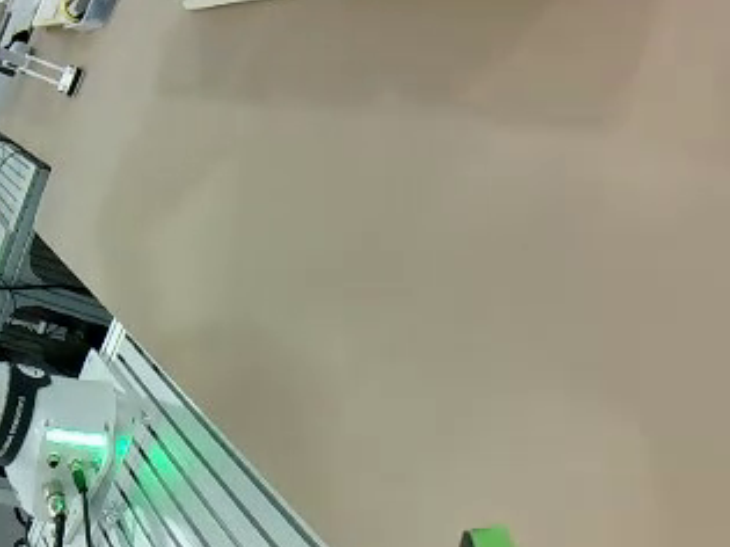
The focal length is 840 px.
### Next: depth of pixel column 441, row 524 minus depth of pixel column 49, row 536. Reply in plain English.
Looks like -66.3 centimetres.

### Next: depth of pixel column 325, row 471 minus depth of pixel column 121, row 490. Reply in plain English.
Looks like -50.3 centimetres.

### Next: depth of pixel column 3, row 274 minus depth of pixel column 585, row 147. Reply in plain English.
Looks like 152.6 centimetres.

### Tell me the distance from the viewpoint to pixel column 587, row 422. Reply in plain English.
That's 32.9 centimetres.

